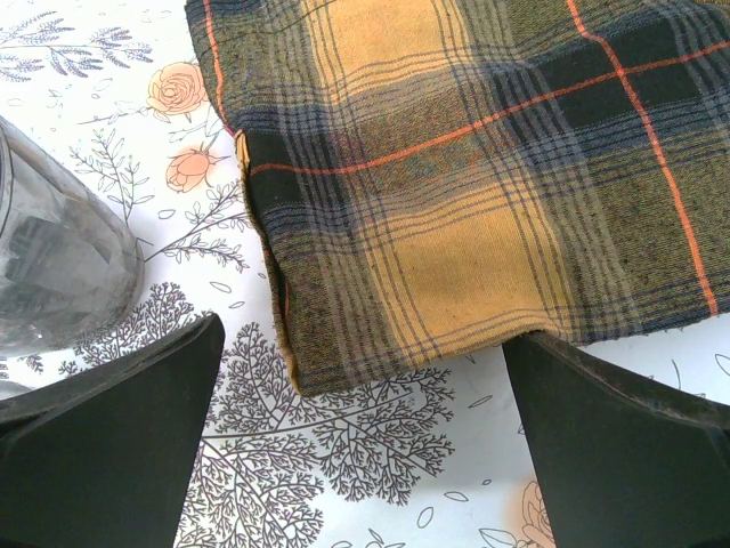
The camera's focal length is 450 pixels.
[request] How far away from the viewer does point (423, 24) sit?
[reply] 159 millimetres.
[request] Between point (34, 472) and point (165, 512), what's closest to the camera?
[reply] Point (34, 472).
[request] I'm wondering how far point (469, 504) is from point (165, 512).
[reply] 94 millimetres.
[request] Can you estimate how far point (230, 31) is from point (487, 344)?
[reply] 147 millimetres.
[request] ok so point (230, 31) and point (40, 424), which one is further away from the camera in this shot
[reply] Point (230, 31).
